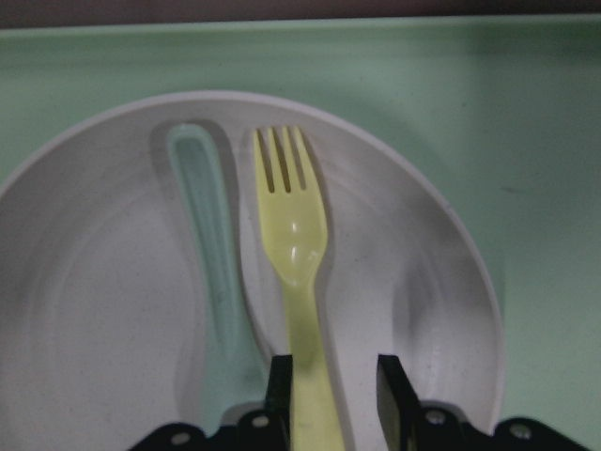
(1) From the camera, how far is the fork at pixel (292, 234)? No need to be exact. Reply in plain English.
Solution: Looks like 16 centimeters.
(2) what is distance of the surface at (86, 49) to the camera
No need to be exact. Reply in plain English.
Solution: Maybe 16 centimeters.
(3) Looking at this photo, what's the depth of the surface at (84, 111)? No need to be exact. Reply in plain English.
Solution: The depth is 16 centimeters.
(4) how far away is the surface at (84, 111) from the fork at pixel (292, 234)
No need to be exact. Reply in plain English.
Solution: The distance is about 9 centimeters.
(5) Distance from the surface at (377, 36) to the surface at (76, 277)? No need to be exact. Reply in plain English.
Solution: About 15 centimeters apart.
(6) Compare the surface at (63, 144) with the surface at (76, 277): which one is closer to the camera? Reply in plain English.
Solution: The surface at (63, 144) is in front.
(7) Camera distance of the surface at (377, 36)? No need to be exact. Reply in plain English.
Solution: It's about 16 centimeters away.
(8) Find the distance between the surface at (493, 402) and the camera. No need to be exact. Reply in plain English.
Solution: Somewhere near 16 centimeters.
